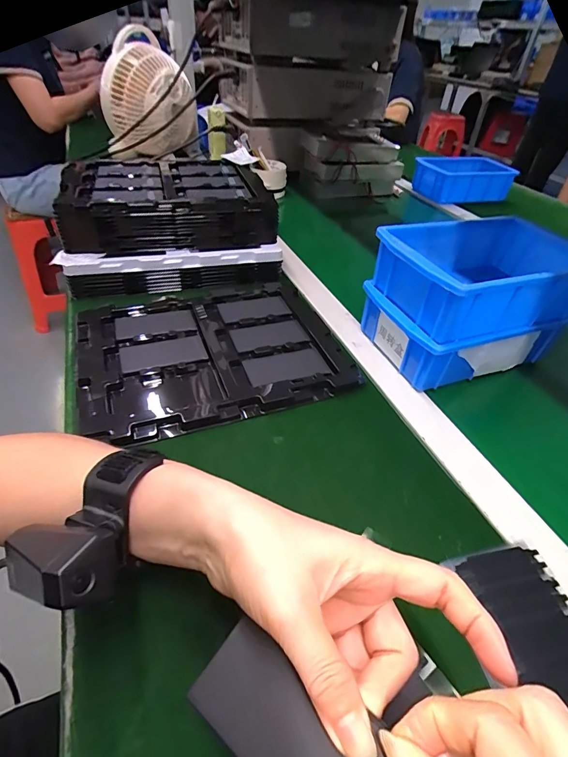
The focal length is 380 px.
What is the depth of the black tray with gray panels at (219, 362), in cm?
42.7
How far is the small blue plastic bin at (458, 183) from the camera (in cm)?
89.1
